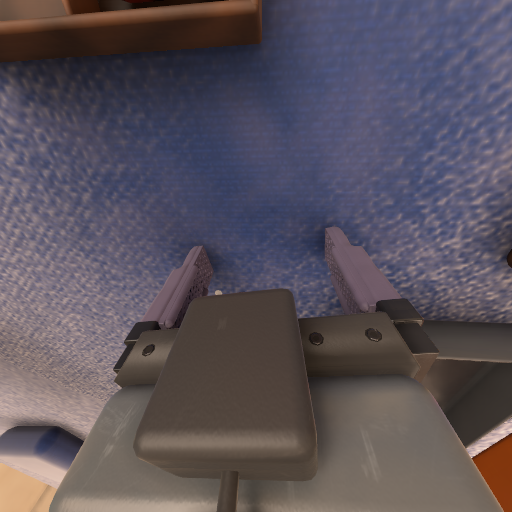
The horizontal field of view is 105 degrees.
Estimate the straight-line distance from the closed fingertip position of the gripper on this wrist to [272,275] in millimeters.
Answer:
27

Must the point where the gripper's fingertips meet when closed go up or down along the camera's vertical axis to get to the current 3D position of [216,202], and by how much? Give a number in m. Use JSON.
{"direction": "up", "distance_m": 0.036}

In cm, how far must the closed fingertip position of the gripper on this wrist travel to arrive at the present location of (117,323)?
19.8

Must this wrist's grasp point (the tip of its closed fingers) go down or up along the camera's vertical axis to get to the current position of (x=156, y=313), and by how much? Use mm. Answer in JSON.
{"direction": "down", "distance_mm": 34}

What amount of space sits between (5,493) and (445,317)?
11.511 feet

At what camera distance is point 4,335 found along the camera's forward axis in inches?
10.07

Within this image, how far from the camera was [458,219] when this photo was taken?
13.6 centimetres

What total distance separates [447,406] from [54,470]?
750 millimetres

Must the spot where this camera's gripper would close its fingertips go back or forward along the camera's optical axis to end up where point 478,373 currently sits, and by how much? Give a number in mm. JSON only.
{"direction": "forward", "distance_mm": 53}

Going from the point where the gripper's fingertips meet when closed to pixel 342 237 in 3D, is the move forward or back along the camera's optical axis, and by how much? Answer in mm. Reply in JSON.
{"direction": "back", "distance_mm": 30}

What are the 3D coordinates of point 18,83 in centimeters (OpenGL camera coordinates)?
(-14.2, 10.3, -11.6)

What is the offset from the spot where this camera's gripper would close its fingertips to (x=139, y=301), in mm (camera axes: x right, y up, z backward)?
(-129, -51, -45)

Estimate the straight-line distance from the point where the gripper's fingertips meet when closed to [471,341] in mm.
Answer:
187

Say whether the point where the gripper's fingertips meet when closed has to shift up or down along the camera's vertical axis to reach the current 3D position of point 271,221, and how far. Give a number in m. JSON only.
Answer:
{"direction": "up", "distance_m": 0.023}

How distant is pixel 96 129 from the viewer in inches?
4.92

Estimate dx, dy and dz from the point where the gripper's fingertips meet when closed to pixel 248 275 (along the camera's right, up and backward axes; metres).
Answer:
(-0.014, -0.021, -0.016)

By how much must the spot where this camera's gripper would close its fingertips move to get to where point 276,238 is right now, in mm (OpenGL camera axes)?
(9, 10, 4)

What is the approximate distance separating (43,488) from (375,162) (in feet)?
12.640

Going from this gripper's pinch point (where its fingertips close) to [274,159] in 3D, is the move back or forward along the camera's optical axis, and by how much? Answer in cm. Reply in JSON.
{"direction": "back", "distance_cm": 3.2}

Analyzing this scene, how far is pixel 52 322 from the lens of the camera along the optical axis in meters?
0.233
